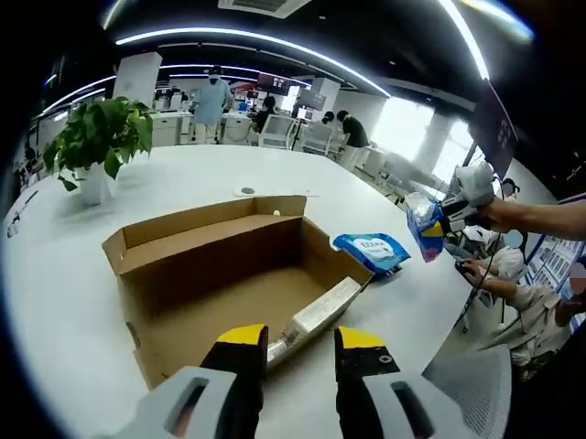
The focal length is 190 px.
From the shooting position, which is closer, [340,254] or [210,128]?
[340,254]

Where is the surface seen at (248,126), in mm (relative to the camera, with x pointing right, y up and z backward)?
(-809, 1709, -2522)

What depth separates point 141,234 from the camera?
0.838ft

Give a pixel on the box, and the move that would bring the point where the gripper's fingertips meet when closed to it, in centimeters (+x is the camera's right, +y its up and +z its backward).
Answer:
[230,273], offset (-10.5, -0.4, -15.2)

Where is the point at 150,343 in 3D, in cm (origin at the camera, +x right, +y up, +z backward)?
(-19.2, -13.4, -16.1)

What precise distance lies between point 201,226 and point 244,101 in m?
5.471

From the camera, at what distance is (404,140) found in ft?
12.350

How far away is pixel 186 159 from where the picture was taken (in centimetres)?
63.6

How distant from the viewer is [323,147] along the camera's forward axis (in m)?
3.133

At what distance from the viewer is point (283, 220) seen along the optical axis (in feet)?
0.982

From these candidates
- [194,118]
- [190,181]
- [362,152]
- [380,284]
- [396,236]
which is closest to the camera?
[380,284]

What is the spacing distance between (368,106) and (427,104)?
5.660ft

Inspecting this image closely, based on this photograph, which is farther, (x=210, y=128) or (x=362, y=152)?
(x=362, y=152)

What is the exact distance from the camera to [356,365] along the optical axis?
0.066 metres

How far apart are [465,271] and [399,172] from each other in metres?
3.821

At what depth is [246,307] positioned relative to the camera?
0.257m

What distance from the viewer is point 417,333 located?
0.956ft

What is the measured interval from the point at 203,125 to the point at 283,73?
445.4 cm
